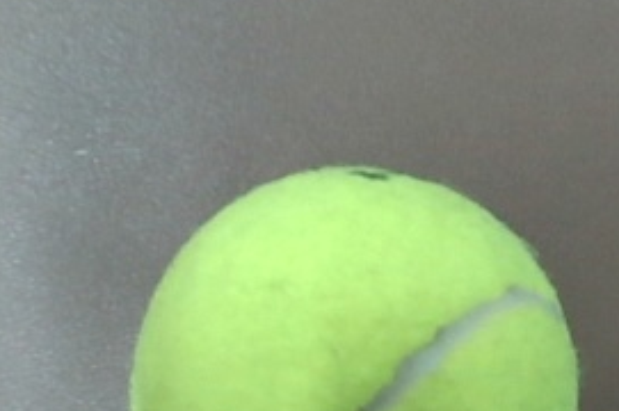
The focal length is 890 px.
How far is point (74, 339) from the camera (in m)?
0.151
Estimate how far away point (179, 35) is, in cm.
15.2
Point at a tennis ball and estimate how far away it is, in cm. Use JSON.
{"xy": [357, 368], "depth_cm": 10.6}
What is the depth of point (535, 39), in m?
0.159
